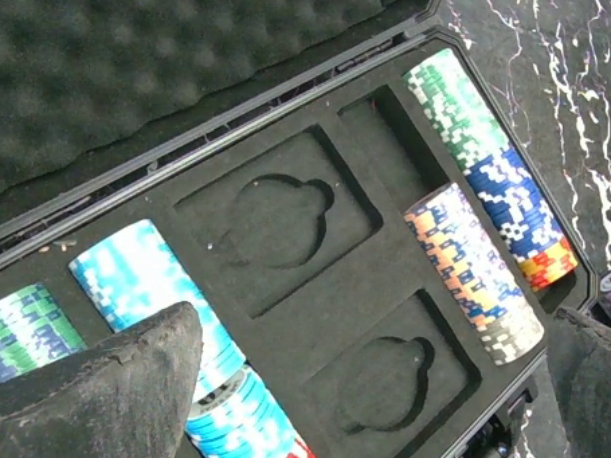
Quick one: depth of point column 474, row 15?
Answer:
Around 440 millimetres.
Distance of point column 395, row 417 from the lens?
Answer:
Maybe 321 millimetres.
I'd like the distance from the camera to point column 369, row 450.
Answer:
302 millimetres or so.
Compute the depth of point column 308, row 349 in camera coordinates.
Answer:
Somewhere near 288 millimetres.
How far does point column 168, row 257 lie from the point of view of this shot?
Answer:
About 266 millimetres from the camera.
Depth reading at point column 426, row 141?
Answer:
It's 337 millimetres away.
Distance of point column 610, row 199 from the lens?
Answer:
The camera is 457 millimetres from point column 610, row 199.
